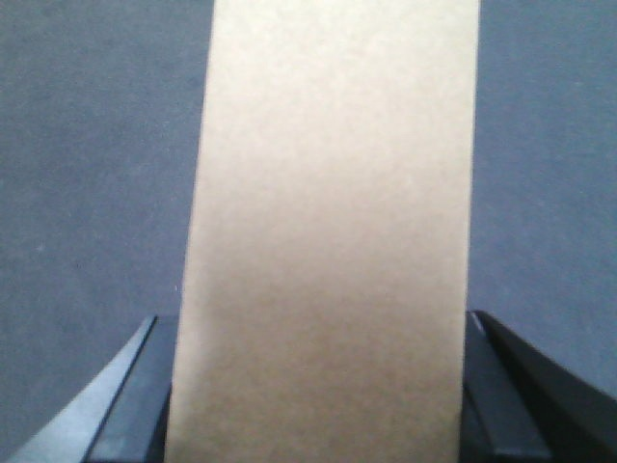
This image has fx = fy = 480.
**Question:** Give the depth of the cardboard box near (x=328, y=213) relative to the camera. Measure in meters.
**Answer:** It's about 0.078 m away.

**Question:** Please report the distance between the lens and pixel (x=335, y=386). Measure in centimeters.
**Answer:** The depth is 7.8 cm.

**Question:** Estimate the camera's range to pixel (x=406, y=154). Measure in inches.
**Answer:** Depth: 3.1 in.

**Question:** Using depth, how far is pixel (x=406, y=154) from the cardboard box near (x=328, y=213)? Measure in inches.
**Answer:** It's about 0.6 in.

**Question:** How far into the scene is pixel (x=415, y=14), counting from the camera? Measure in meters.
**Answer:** Estimated at 0.082 m.

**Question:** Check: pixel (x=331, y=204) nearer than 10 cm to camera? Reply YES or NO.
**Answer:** YES

